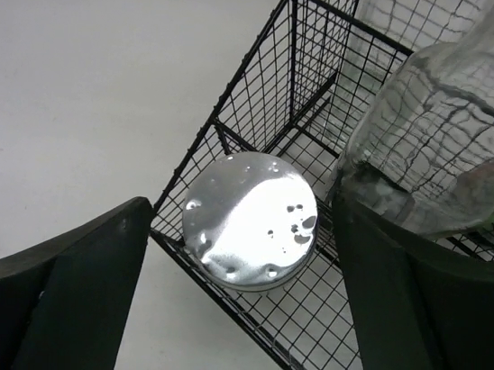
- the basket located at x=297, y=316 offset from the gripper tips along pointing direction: 0.7 cm.
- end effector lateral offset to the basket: 4.2 cm right.
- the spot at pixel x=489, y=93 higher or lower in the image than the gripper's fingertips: Higher.
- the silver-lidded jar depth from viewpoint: 14.4 cm.
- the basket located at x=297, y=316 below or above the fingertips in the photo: Below.
